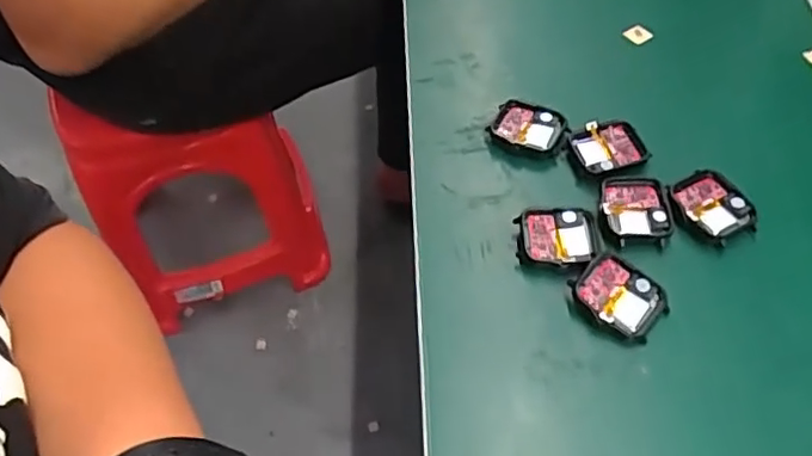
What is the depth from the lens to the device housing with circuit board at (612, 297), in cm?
35.7
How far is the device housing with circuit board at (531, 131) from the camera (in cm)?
43.0
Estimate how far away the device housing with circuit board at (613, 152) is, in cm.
41.7
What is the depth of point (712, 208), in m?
0.382
